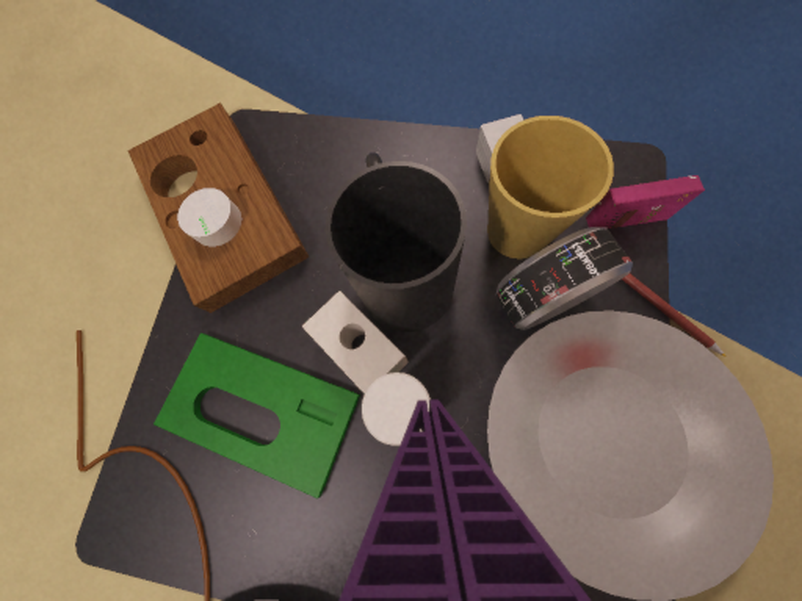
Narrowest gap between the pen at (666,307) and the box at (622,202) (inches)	0.7 in
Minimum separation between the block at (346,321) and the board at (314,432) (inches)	0.3 in
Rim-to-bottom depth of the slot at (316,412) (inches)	0.2 in
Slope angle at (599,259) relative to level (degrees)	11 degrees
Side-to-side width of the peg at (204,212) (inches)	1.7 in
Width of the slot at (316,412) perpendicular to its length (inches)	0.4 in
